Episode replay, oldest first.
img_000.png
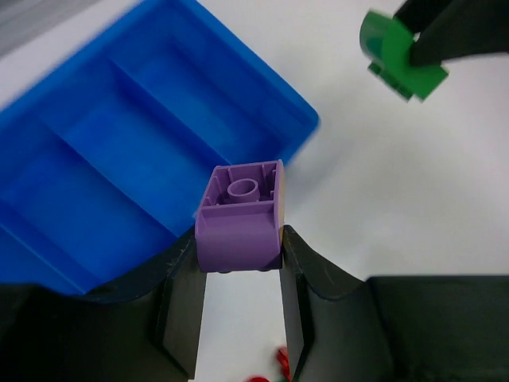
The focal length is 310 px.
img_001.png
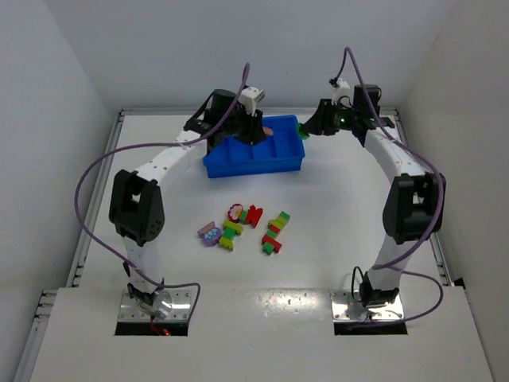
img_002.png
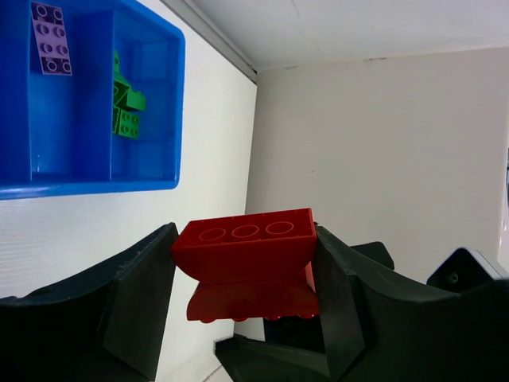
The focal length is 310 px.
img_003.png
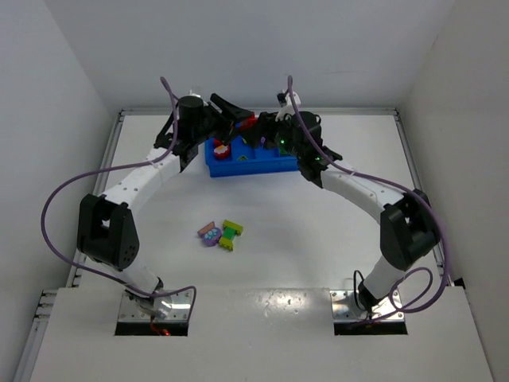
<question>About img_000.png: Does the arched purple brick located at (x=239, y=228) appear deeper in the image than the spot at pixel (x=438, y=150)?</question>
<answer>nope</answer>
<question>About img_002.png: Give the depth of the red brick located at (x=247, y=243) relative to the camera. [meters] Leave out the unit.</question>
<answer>0.130</answer>
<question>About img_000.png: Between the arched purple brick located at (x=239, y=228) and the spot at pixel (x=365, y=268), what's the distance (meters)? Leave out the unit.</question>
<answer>0.306</answer>
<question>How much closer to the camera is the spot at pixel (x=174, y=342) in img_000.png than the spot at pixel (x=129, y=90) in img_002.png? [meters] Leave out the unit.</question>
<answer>0.297</answer>
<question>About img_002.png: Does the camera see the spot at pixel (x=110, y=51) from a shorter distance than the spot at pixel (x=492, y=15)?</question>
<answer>yep</answer>
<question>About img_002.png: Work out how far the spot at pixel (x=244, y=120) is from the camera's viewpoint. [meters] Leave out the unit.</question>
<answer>0.756</answer>
